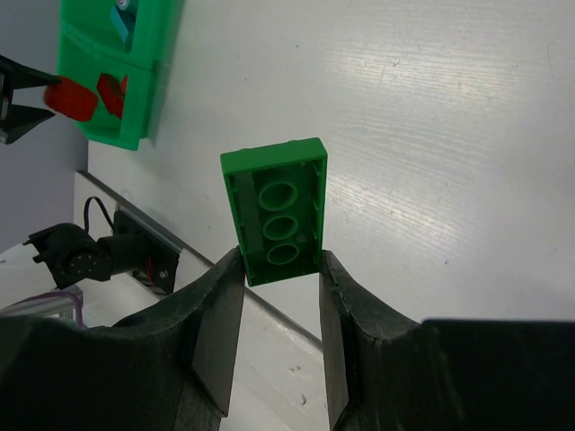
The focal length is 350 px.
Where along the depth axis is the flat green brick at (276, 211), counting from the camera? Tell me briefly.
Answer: The camera is 11.8 cm from the flat green brick at (276, 211).
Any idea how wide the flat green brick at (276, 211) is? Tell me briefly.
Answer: 3.1 cm
